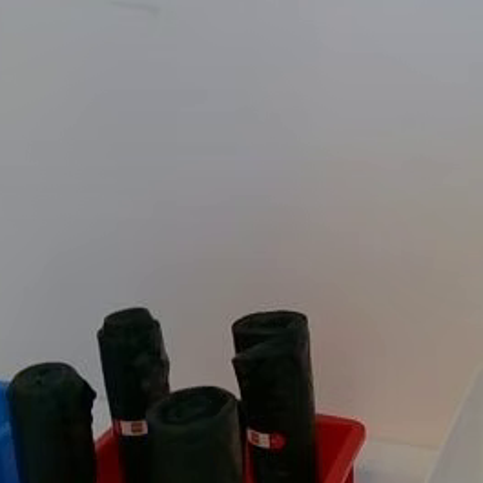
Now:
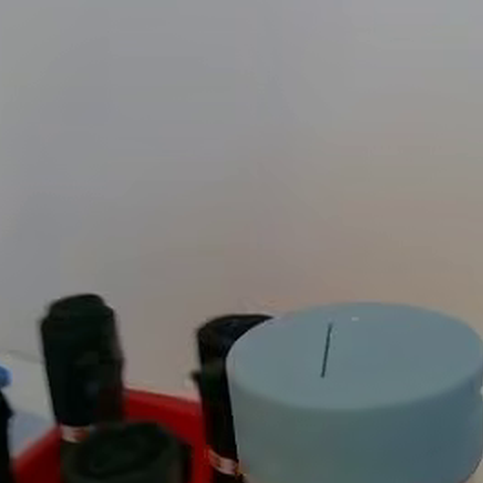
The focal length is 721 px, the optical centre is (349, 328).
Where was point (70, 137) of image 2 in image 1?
[95, 189]
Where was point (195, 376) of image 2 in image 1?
[234, 362]
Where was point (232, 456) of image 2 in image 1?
[268, 430]
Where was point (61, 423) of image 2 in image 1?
[118, 421]
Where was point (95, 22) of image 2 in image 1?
[115, 90]
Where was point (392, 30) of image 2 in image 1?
[368, 74]
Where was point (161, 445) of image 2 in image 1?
[223, 401]
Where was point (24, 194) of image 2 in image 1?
[55, 243]
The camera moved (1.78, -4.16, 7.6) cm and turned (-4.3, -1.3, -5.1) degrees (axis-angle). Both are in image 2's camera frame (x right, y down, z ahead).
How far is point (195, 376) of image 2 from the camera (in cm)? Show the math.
Same point in image 1: (234, 362)
Lens distortion: small
Corrected for the turn = (234, 362) rotated by (4.3, 1.3, 5.1) degrees = (251, 298)
Parallax in y = 298 - 376 = -78 px
Pixels from centre = 298 - 328 = -30 px
Depth = (focal length * move down - pixels from centre * move ahead) / parallax = (721 * (-4.16) - (-30) * 7.6) / (-78) = (-2999.36 - (-228)) / (-78) = -2771.36 / (-78) = 35.5 cm
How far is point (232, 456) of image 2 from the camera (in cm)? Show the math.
Same point in image 1: (268, 430)
Lens distortion: small
Corrected for the turn = (268, 430) rotated by (4.3, 1.3, 5.1) degrees = (279, 368)
Parallax in y = 368 - 456 = -88 px
Pixels from centre = 368 - 328 = 40 px
Depth = (focal length * move down - pixels from centre * move ahead) / parallax = (721 * (-4.16) - 40 * 7.6) / (-88) = (-2999.36 - 304) / (-88) = -3303.36 / (-88) = 37.5 cm
